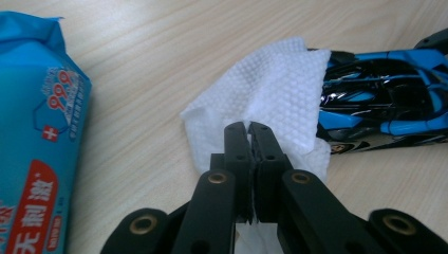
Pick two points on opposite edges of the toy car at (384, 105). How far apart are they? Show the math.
Actual size ≈ 6.3 cm
Endpoints: (379, 52), (388, 147)
Size in the image = sqrt((388 - 379)^2 + (147 - 52)^2) = 95 px
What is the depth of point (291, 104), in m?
0.104
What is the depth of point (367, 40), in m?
0.197
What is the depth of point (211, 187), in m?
0.063
